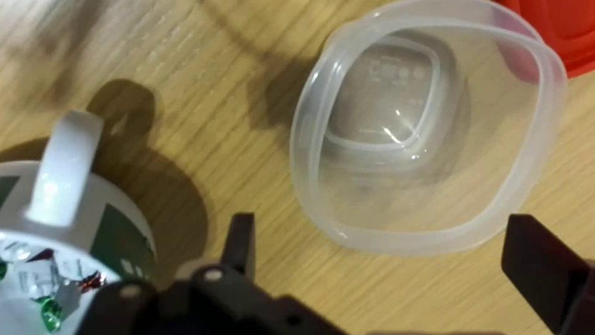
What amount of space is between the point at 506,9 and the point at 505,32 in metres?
0.015

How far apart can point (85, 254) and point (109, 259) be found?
0.035 feet

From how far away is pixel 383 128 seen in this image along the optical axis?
27.8 cm

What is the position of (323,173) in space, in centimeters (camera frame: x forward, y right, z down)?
(28.4, 1.6, 0.4)

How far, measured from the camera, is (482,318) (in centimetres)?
38.3

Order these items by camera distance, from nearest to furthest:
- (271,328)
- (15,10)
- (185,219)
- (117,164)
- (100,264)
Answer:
(271,328), (100,264), (15,10), (117,164), (185,219)

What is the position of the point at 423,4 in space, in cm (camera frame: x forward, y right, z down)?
(24.3, 6.5, -8.4)

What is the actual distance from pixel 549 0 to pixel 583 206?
6.53 inches

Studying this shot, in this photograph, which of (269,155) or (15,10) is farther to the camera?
(269,155)

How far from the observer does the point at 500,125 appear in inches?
11.52

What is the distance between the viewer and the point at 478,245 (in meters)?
0.333

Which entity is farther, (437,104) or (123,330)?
(437,104)

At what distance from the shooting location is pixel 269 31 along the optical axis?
0.783ft

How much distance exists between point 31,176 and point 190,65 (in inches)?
3.58

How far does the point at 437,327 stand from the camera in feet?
1.231

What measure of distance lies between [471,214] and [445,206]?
0.023 metres

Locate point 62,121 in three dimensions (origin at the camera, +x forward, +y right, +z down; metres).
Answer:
(0.185, -0.094, -0.018)

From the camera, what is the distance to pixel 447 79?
0.270 m

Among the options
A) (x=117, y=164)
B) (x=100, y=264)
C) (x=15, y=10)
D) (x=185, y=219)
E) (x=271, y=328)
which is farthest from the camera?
(x=185, y=219)

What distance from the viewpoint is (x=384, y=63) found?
0.257 meters

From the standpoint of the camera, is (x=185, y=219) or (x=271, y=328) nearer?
(x=271, y=328)

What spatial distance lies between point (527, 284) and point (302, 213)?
0.166m

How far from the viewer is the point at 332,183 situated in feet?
0.947
